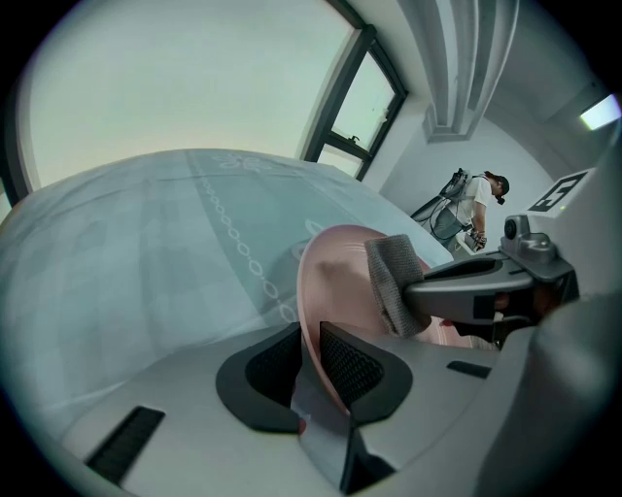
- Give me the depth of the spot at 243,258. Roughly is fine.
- 14 centimeters
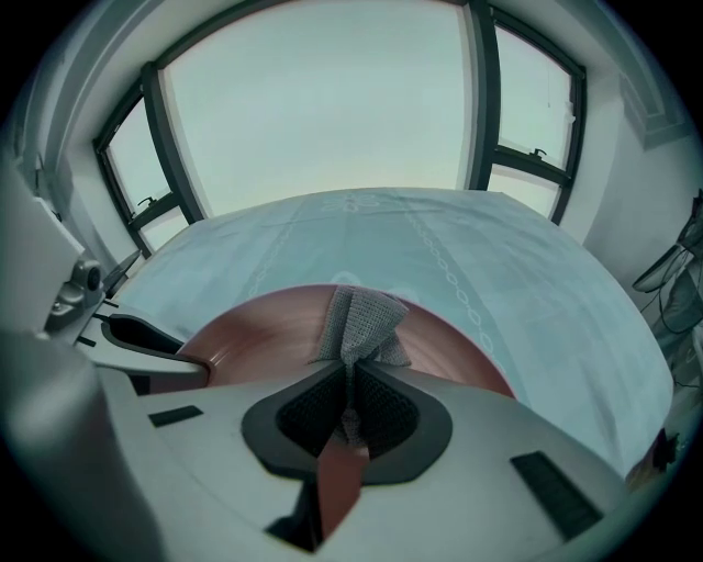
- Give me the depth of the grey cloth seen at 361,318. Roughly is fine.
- 11 centimeters
